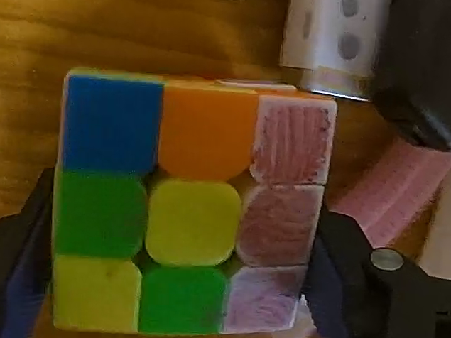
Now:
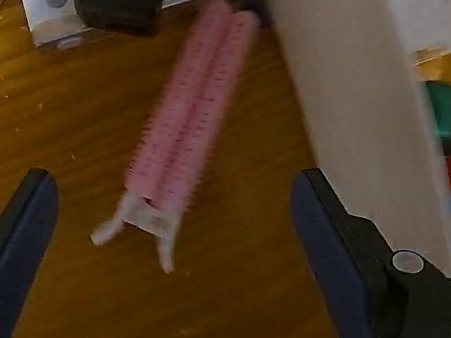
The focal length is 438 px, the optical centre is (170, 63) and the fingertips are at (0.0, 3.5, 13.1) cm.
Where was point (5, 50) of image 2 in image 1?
[222, 45]
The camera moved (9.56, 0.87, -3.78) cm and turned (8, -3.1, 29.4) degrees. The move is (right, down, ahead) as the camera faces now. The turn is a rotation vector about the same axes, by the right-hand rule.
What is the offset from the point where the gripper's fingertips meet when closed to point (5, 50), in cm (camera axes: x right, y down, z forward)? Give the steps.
In image 1: (222, 45)
Lens distortion: small
Corrected for the turn = (222, 45) rotated by (-8, 3.1, -29.4) degrees = (245, 74)
Disparity in x = 245 − 5 = 240 px
Pixels from centre = 245 − 170 = 75 px
Depth = (focal length × move right − pixels from centre × move ahead) ÷ disparity = (438 × 9.56 − 75 × (-3.78)) ÷ 240 = (4187.28 − (-283.5)) ÷ 240 = 4470.78 ÷ 240 = 18.6 cm
Right of the camera ≈ -7.4 cm
Down from the camera ≈ -0.6 cm
Offset = (right, down, depth) − fingertips = (-7.4, -0.6, 18.6) − (0.0, 3.5, 13.1) = (-7.4, -4.1, 5.5) cm
Would the fingertips close on that exact spot? no
